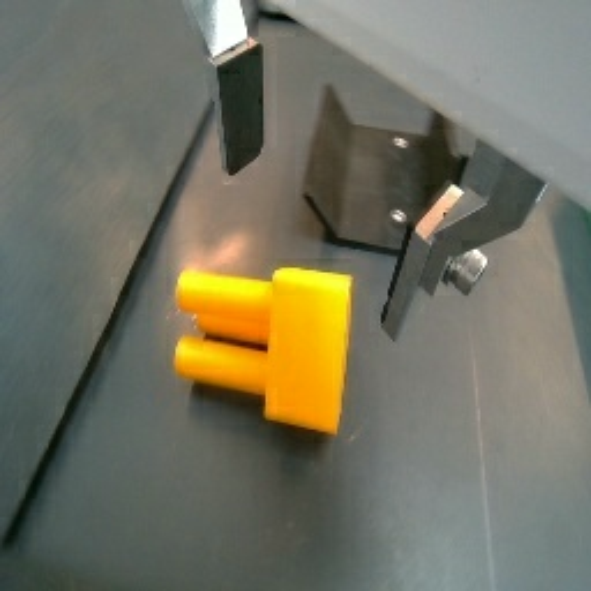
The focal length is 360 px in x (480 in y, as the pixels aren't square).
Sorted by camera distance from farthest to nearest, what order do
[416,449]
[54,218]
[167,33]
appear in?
[167,33] > [54,218] > [416,449]

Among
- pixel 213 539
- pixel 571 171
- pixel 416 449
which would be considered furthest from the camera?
pixel 416 449

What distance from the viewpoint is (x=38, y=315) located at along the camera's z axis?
21.9cm

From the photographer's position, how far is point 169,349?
9.78 inches

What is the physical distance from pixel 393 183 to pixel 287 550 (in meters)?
0.234

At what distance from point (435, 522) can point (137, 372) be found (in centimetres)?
19.4

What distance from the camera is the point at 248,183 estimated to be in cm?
32.7

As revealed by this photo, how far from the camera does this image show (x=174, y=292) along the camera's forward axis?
271 mm

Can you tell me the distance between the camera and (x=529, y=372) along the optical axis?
0.778 ft

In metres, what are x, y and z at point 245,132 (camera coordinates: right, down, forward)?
(-0.018, -0.052, 0.151)

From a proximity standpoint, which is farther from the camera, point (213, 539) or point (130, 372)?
point (130, 372)

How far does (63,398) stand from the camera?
218mm

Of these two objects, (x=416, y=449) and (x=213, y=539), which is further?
(x=416, y=449)

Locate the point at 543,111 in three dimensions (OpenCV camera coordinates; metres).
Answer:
(0.038, -0.021, 0.053)

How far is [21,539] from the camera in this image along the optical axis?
0.635ft

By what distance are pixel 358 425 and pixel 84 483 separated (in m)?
0.164

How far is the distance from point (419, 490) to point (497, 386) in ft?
0.258

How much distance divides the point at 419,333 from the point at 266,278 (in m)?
0.114

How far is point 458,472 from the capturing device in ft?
0.684

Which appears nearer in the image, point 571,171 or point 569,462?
point 571,171

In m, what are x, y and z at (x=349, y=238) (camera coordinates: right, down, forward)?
(0.048, -0.035, 0.285)

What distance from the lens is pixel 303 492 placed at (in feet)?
0.669

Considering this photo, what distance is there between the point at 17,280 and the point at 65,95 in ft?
0.380
